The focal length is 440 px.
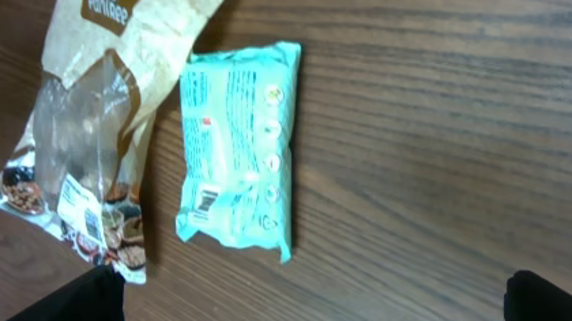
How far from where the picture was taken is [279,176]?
25.4 centimetres

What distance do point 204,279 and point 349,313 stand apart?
0.349 ft

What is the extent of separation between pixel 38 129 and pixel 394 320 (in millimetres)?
277

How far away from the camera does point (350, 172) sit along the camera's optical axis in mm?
256

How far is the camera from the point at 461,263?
0.760 feet

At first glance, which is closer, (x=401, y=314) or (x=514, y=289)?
(x=514, y=289)

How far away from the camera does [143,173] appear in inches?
13.07

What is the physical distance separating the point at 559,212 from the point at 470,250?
48mm

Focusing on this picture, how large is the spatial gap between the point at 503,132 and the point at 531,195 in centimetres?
3.4

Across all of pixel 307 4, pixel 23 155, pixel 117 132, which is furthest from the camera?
pixel 23 155

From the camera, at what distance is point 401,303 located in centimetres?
25.1

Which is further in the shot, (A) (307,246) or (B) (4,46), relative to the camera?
(B) (4,46)

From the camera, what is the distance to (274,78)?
0.815ft

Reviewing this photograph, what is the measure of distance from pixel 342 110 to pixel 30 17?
0.944 feet

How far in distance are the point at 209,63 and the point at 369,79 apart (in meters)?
0.10

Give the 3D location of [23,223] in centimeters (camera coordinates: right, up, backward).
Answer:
(-22.6, -5.4, -40.8)

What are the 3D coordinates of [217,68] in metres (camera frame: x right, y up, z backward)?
(-0.040, 0.054, -0.260)

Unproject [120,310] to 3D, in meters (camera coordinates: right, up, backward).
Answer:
(-0.035, -0.032, -0.101)

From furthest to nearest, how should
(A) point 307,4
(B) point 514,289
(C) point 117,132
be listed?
1. (C) point 117,132
2. (A) point 307,4
3. (B) point 514,289

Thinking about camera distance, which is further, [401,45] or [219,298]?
[219,298]

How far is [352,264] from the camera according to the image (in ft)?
0.86

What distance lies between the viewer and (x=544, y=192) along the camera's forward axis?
0.21 m

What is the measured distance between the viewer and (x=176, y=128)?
31.4 centimetres
